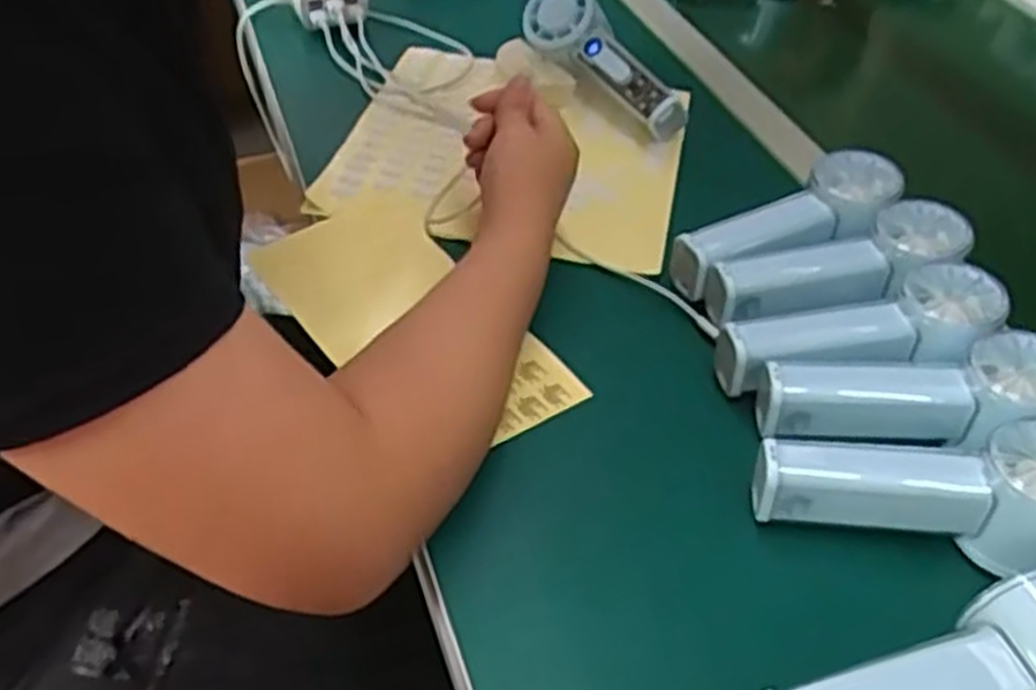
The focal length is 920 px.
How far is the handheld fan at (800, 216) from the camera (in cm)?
57.3
